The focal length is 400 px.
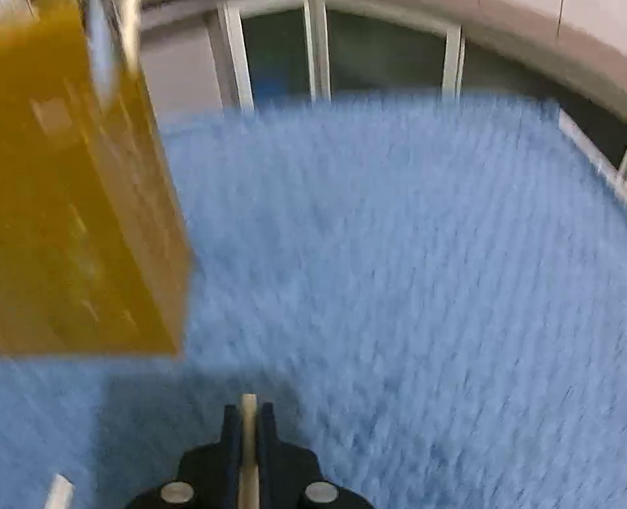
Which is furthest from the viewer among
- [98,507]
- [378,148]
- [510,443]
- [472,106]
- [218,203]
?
[472,106]

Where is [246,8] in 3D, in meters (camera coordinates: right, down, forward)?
(-0.160, -0.740, 1.014)

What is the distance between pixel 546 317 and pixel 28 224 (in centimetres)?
26.0

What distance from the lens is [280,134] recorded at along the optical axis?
33.5 cm

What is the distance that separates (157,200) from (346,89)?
4.149 feet

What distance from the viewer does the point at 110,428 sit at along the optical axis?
0.519ft

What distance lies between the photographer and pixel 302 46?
122.6cm

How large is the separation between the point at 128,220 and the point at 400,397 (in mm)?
140

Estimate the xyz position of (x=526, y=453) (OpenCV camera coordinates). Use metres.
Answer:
(0.106, 0.088, 0.153)

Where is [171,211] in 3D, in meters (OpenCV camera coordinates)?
(-0.073, -0.024, 0.198)

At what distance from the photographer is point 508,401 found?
172 millimetres

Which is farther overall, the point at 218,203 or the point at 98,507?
the point at 218,203

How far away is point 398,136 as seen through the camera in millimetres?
334

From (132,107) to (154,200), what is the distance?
1.75 inches

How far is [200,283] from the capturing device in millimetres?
221

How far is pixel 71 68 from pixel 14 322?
0.418 ft

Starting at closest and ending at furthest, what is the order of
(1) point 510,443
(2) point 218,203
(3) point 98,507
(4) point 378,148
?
(3) point 98,507
(1) point 510,443
(2) point 218,203
(4) point 378,148

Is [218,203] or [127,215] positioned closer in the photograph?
[127,215]

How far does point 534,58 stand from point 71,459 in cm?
97.3

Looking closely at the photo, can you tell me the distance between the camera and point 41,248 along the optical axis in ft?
0.410

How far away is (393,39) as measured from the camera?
1.000 meters

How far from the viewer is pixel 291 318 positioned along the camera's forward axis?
205 millimetres

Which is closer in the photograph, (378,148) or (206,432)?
(206,432)
